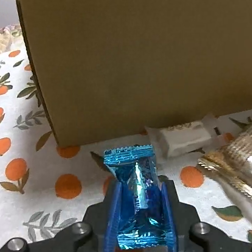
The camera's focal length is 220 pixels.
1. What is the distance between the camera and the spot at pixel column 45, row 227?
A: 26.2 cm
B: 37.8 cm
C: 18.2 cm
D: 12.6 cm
D
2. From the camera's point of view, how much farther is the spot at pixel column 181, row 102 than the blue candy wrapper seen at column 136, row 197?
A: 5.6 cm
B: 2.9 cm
A
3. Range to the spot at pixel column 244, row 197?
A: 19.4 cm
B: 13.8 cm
B
